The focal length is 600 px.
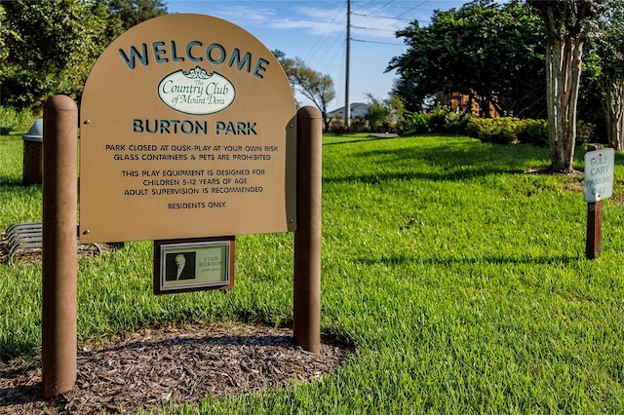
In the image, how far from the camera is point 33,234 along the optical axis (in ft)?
18.3

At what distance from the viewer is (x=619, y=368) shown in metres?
3.38

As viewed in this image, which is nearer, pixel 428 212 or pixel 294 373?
pixel 294 373

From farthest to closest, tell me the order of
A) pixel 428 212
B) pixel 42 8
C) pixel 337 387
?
pixel 42 8 > pixel 428 212 > pixel 337 387

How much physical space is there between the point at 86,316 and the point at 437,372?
2294 mm

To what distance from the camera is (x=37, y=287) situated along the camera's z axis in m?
4.72

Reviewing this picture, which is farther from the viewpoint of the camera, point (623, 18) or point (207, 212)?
point (623, 18)

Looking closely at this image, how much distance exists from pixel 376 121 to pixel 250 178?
3531 cm

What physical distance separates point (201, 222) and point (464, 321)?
194 cm

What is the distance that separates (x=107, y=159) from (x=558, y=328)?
2.98 m

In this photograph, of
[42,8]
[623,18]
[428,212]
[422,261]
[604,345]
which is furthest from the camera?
[42,8]

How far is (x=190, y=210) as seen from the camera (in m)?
3.18

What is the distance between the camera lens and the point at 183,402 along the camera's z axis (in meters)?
2.88

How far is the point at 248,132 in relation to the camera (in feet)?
10.8

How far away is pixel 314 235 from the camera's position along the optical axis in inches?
135

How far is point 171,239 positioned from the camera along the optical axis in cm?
316

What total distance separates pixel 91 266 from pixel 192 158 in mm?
2742

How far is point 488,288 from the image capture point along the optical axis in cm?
485

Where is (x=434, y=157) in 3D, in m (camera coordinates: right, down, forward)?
(2.37, -0.97, 11.60)

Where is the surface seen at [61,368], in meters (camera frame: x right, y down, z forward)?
(-1.21, 0.78, 2.90)

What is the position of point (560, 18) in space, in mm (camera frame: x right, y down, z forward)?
(3868, -2941, 9352)

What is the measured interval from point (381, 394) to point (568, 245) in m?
4.08

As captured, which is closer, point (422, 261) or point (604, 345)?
point (604, 345)
